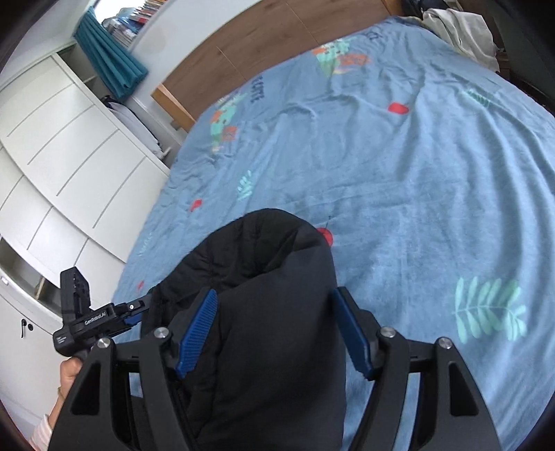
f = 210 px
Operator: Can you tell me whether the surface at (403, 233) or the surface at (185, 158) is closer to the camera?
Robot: The surface at (403, 233)
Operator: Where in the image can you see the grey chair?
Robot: Not visible
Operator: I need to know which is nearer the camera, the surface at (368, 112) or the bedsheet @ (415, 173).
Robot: The bedsheet @ (415, 173)
